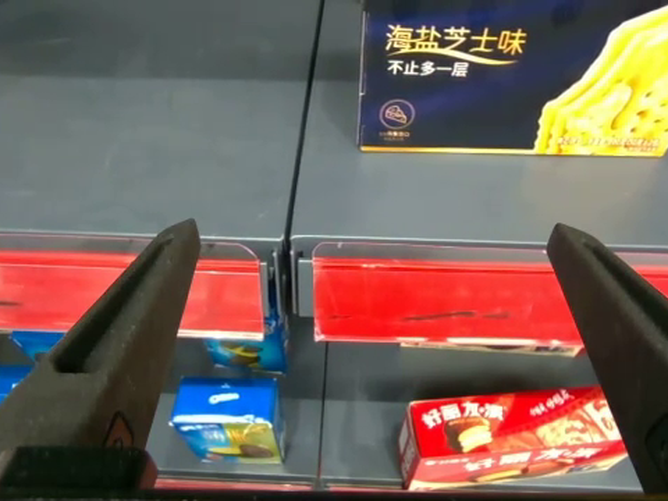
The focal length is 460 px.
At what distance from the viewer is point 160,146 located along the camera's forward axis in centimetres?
25.4

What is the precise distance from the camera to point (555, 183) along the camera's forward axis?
0.754ft

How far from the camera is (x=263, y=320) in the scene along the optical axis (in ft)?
0.73

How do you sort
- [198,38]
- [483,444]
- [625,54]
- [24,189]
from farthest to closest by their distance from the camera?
[483,444], [198,38], [24,189], [625,54]

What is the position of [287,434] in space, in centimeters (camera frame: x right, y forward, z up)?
(-5.8, 56.7, -23.1)

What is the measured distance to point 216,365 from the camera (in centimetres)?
56.6

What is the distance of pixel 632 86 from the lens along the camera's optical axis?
0.21 metres

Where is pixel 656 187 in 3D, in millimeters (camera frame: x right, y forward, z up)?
(165, 226, 32)

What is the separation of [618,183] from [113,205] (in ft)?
0.84

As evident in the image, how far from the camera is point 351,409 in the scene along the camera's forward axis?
22.98 inches

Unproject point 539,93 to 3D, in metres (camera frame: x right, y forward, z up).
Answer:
(0.100, 0.217, 0.076)

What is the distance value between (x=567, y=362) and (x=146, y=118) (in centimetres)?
59.0

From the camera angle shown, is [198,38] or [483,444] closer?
[198,38]

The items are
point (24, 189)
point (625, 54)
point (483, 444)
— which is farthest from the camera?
point (483, 444)

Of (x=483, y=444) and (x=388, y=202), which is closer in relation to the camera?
(x=388, y=202)

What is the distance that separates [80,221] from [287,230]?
10.0 centimetres

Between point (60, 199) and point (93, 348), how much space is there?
18.0 centimetres

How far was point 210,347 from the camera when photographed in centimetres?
54.7

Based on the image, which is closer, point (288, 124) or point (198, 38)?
point (288, 124)

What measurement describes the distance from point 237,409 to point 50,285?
0.29 m

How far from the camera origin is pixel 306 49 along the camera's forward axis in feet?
1.02

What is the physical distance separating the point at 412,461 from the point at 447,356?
0.577 feet

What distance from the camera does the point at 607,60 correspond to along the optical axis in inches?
8.00
